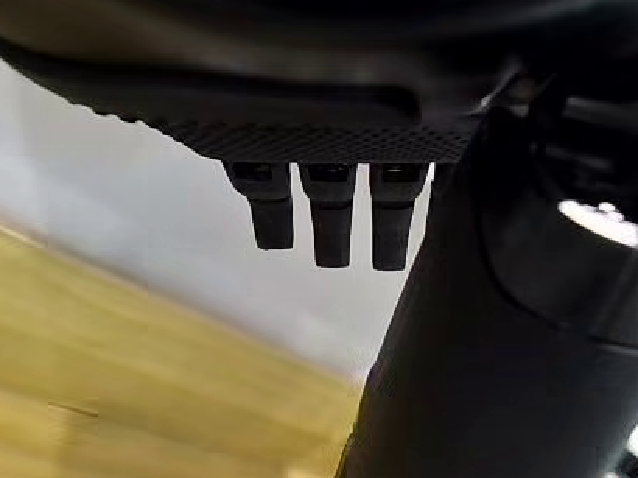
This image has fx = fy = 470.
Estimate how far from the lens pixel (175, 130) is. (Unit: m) roughly 0.078 meters
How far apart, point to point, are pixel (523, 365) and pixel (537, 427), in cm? roughly 1.0 centimeters
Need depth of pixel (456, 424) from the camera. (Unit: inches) roughly 2.5 inches
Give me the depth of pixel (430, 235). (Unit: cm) roughly 6.2 centimeters
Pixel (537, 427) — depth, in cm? roughly 5.9 centimeters
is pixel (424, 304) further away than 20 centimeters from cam nope
